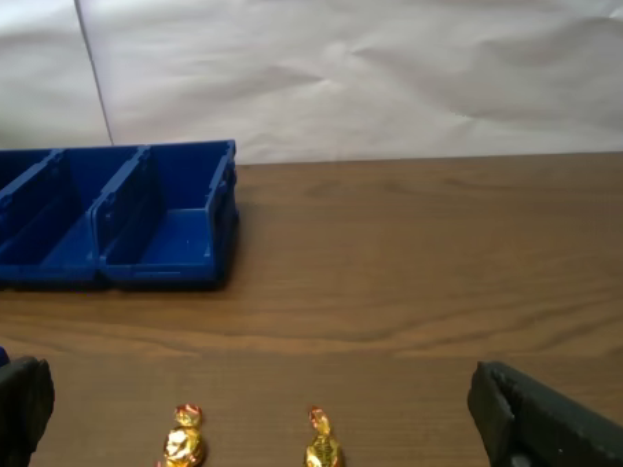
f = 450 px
Operator: Suppose I mirror this picture across its vertical axis. Would the blue box at pixel (117, 213) then appear on the right or left?
Robot: Right
Operator: Would rotating the camera to the left push the blue box at pixel (117, 213) further from the centre of view?
Robot: No
